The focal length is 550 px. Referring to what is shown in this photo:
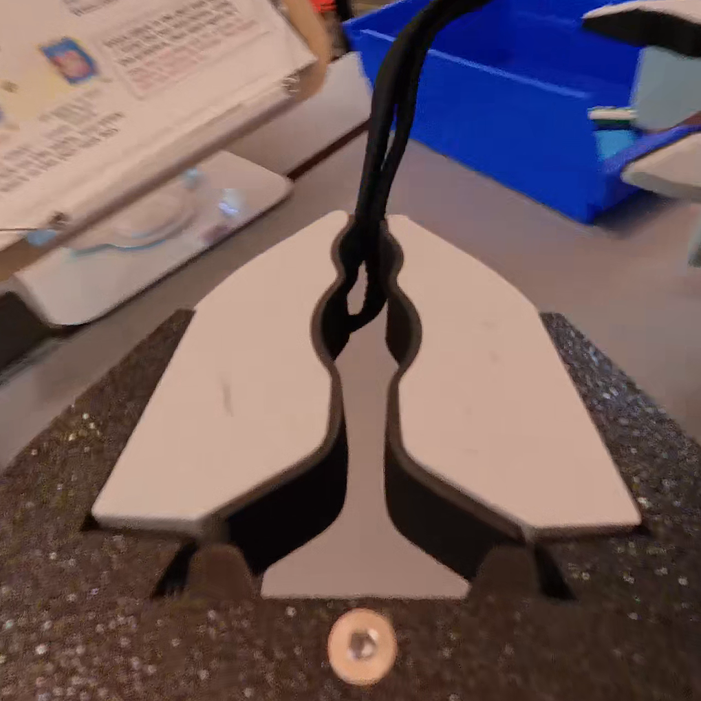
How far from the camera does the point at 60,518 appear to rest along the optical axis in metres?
0.068

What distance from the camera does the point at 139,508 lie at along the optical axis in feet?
0.225

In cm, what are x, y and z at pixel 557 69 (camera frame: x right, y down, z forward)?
(21.7, -29.9, 53.5)

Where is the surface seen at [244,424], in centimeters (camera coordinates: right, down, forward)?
(-1.4, 0.9, 7.7)

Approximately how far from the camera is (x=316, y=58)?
0.410 m

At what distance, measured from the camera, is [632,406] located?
7.8cm

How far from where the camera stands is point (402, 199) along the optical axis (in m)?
0.446

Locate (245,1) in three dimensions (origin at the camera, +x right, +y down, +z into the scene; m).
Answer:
(-0.080, -0.266, 0.382)

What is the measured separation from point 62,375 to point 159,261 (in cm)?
11.5

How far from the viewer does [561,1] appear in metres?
0.489

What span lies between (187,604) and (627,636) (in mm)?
40

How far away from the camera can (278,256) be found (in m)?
0.108

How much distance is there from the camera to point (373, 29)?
0.482 metres

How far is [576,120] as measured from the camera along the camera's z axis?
31.3cm
